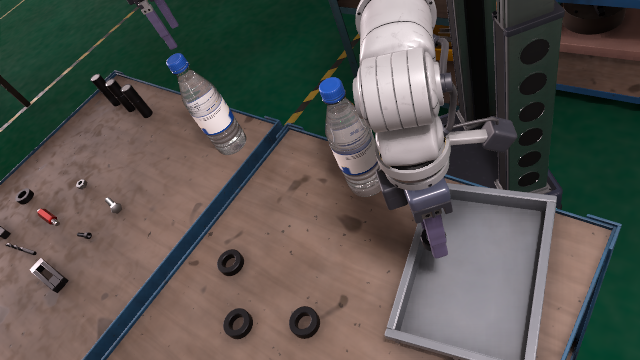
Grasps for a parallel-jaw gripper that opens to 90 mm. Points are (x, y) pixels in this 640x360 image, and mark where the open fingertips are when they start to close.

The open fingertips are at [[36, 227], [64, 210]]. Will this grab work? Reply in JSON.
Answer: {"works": true}

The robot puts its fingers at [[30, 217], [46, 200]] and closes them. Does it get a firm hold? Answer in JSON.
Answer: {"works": false, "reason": "misses"}

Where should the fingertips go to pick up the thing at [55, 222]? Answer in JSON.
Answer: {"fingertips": [[42, 227], [57, 211]]}

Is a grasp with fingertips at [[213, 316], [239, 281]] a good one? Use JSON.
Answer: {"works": false, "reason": "misses"}

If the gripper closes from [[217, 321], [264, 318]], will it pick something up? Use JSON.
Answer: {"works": true}

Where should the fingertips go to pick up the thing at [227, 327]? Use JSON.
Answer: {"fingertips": [[225, 343], [254, 307]]}

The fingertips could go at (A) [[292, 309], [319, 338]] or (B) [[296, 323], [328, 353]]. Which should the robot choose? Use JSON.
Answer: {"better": "A", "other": "finger_hits_object"}

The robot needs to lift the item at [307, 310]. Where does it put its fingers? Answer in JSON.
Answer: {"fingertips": [[289, 340], [322, 307]]}

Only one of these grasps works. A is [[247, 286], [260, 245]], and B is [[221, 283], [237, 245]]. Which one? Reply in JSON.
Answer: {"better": "B", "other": "misses"}

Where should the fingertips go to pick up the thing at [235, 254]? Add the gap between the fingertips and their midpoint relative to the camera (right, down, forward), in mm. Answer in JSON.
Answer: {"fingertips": [[216, 279], [246, 249]], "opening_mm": 66, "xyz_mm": [-141, 135, 751]}

